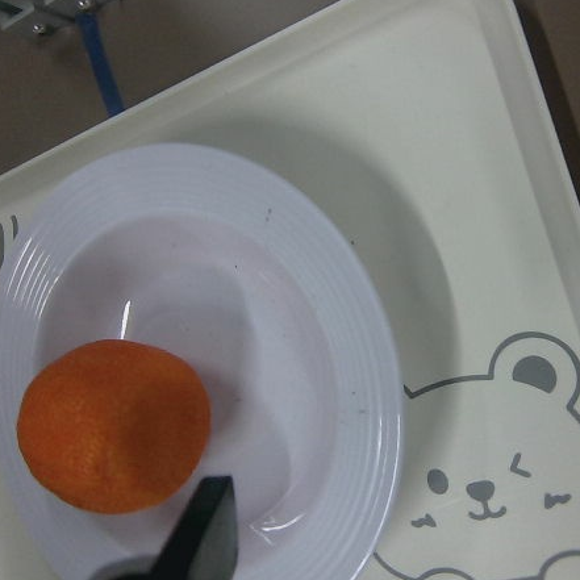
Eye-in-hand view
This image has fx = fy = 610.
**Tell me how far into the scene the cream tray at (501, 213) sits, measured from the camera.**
Depth: 9.7 inches.

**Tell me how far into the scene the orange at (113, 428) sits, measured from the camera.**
Depth: 9.3 inches.

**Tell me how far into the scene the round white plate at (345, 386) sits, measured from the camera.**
Depth: 9.8 inches.

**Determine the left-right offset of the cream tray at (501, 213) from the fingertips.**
I'd say 1.6 inches to the right.

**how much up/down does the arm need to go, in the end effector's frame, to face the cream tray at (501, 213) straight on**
Move 2.7 inches up.

